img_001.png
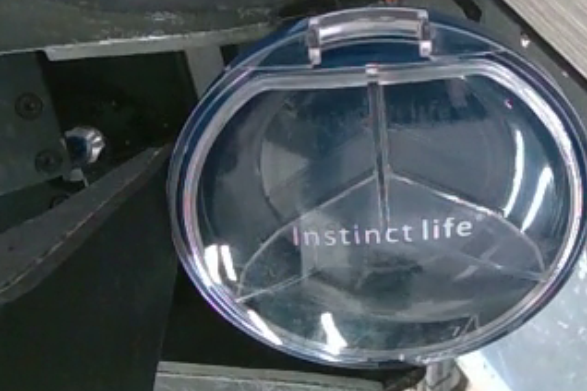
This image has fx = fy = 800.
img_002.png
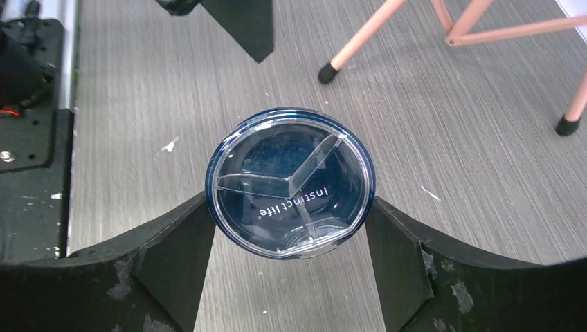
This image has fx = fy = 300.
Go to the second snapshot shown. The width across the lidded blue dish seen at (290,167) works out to 0.07 meters.
